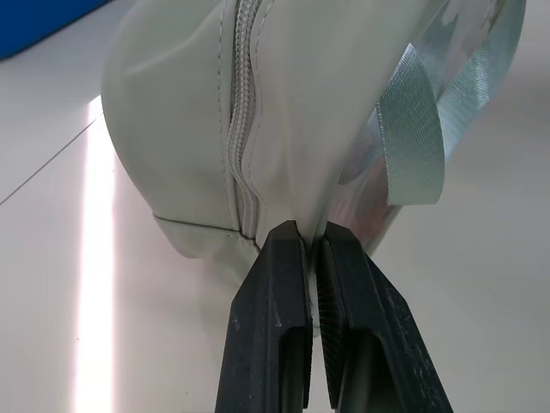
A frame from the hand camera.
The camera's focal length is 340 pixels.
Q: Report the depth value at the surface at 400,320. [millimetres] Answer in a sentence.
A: I'd say 65 millimetres.
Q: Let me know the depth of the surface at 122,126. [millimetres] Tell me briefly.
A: 128 millimetres or so.
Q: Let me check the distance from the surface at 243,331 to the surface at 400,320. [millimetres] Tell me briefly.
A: 30 millimetres
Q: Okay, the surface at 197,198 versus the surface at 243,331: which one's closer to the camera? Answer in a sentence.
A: The surface at 243,331 is closer.
